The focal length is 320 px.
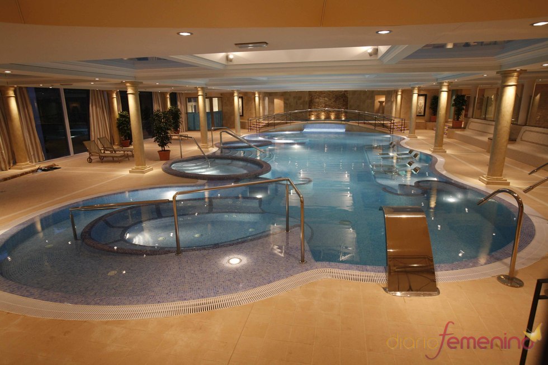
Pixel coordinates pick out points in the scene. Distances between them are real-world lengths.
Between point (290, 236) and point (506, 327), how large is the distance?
9.20 ft

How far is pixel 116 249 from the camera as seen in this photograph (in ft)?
15.8

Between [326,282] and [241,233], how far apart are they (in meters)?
2.39

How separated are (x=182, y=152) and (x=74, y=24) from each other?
11.7 meters

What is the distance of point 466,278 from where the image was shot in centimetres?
373

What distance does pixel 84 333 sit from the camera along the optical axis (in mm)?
2867

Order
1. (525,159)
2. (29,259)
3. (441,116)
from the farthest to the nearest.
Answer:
(441,116), (525,159), (29,259)

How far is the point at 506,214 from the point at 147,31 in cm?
706

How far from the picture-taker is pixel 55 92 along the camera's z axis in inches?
522

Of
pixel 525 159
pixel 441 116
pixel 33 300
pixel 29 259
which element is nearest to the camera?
pixel 33 300

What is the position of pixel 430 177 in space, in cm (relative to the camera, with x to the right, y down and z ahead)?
(460, -15, 953)

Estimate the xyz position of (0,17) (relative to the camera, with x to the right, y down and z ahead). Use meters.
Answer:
(-2.07, -1.26, 2.46)

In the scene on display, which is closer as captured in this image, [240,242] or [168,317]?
[168,317]

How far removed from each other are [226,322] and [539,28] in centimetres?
424

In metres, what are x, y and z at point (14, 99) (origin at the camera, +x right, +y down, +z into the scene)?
(-8.33, -2.66, 10.40)

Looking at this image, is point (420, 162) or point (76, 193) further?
point (420, 162)

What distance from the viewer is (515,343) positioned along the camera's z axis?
2.71m

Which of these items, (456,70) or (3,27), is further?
(456,70)

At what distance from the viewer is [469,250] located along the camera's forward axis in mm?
5000

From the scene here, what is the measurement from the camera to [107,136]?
1599 cm

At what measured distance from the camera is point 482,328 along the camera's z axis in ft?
9.49

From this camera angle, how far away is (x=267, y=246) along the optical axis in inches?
182

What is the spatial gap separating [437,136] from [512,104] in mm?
5910
